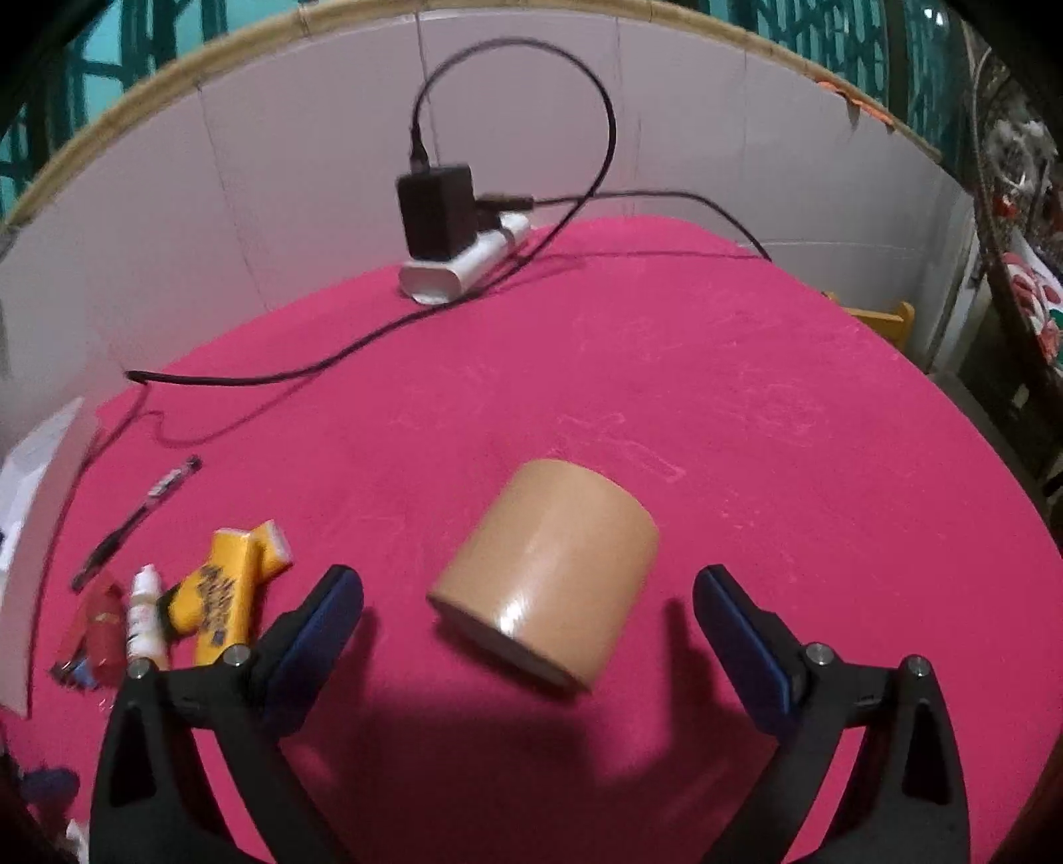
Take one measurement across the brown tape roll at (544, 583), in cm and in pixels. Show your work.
True size ≈ 4.6 cm
Edge pixels: (480, 521), (627, 615)
Apparent size = √((627 − 480)² + (615 − 521)²) = 174 px
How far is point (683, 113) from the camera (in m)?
0.319
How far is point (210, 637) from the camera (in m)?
0.107
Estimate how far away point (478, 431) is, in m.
0.190
